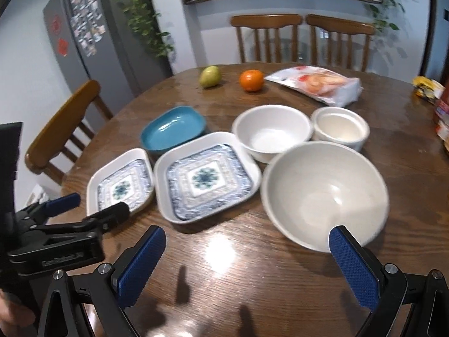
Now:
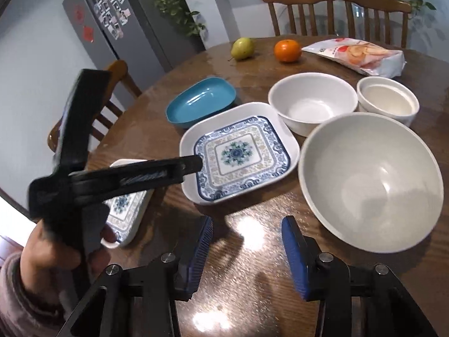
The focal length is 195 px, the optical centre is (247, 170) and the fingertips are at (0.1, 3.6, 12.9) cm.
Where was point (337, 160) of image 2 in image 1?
[295, 183]
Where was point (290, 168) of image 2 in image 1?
[253, 190]
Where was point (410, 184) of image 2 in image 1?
[359, 198]
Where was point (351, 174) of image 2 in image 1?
[308, 193]
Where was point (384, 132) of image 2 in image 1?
[335, 157]
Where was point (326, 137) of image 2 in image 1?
[284, 164]
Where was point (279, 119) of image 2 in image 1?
[242, 148]
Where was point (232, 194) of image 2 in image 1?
[203, 214]
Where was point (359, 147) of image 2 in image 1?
[314, 171]
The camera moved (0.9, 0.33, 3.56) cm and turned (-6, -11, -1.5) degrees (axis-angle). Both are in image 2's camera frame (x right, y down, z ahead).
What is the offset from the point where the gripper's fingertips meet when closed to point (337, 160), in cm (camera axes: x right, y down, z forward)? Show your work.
Same point in image 1: (295, 183)
Lens distortion: small
Corrected for the turn = (295, 183) rotated by (6, 11, 1.5) degrees = (337, 165)
Shift in y = 165 - 160 = 5 px, too small to triangulate
Estimated depth ≈ 18.9 cm
Right of the camera ≈ 9.5 cm
Down from the camera ≈ -1.0 cm
Offset = (right, down, depth) - fingertips = (9.5, -1.0, 18.9) - (0.1, 3.6, 12.9) = (9.4, -4.6, 6.0) cm
Is that point where the fingertips would close? no
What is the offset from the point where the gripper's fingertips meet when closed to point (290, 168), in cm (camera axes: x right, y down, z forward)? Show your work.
Same point in image 1: (253, 190)
Lens distortion: small
Corrected for the turn = (253, 190) rotated by (6, 11, 1.5) degrees = (291, 170)
Shift in y = 170 - 168 = 2 px, too small to triangulate
Estimated depth ≈ 21.8 cm
Right of the camera = (x - centre x) × depth / focal length = (290 - 247) × 21.8 / 195 = 4.8 cm
Down from the camera = (y - centre y) × depth / focal length = (168 - 170) × 21.8 / 195 = -0.2 cm
Offset = (right, down, depth) - fingertips = (4.8, -0.2, 21.8) - (0.1, 3.6, 12.9) = (4.7, -3.8, 8.9) cm
Is that point where the fingertips would close? no
